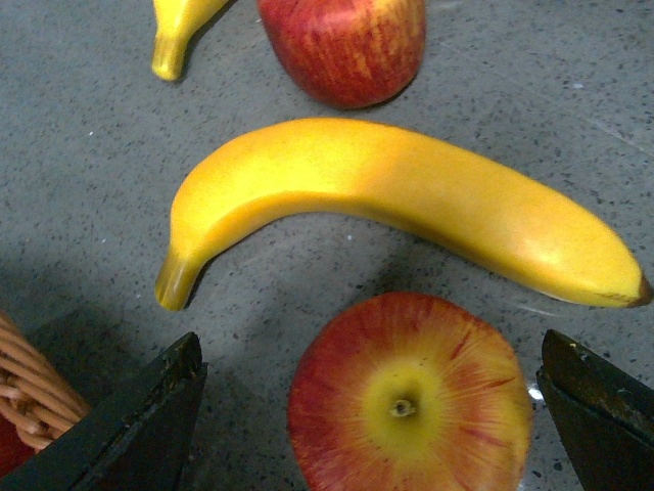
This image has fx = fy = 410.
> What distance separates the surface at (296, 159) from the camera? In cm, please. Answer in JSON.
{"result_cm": 16.4}
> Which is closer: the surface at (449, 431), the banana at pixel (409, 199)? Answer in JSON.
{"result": "surface at (449, 431)"}
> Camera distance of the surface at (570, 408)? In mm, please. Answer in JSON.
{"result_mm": 88}
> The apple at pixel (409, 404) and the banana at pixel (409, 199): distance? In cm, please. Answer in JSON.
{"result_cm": 7.5}
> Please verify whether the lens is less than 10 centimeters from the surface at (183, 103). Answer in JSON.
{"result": false}
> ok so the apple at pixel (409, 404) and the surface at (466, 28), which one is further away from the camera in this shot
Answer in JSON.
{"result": "surface at (466, 28)"}
